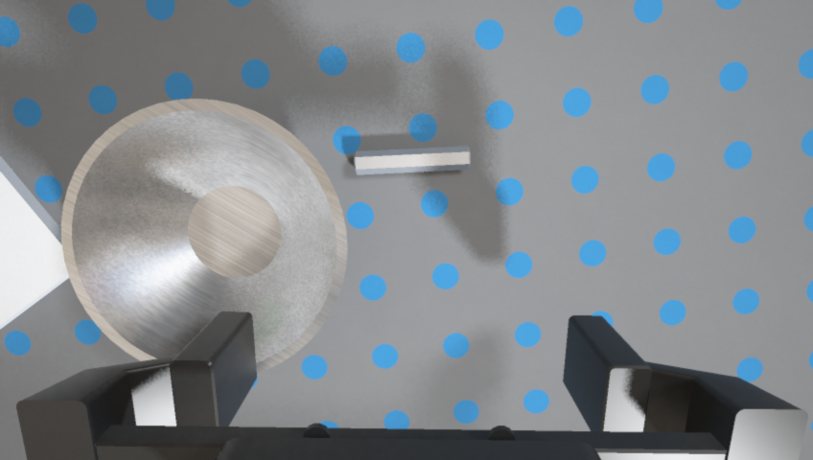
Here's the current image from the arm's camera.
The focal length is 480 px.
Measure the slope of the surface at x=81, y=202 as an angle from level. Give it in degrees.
59
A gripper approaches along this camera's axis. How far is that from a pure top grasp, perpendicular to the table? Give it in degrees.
9
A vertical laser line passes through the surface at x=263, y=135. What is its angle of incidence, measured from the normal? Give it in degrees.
55
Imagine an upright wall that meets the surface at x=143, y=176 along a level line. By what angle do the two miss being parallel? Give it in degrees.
43
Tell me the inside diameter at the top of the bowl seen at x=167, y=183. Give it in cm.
7.8
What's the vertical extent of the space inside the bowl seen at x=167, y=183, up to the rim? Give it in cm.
2.5
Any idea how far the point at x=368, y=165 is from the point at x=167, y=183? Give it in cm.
6.6
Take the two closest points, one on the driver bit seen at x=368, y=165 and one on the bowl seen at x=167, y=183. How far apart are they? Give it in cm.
1.7
